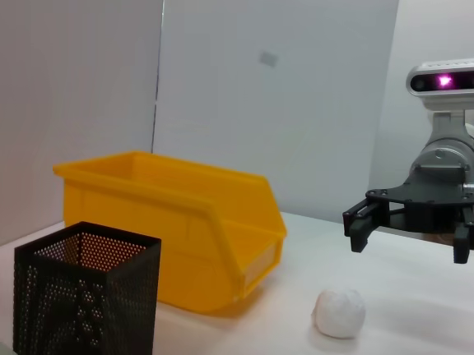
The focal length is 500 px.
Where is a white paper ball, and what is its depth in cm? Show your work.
Position in the image: (339, 311)
Edge pixels: (313, 308), (364, 317)
Span in pixels = √((364 − 313)² + (317 − 308)²) = 52 px
Real span ≈ 4.9 cm
Depth = focal length × real span ÷ span in pixels = 500 × 4.9 ÷ 52 = 47.1 cm
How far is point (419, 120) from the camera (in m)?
2.266
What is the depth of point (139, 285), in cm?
35.3
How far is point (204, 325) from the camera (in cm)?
47.6
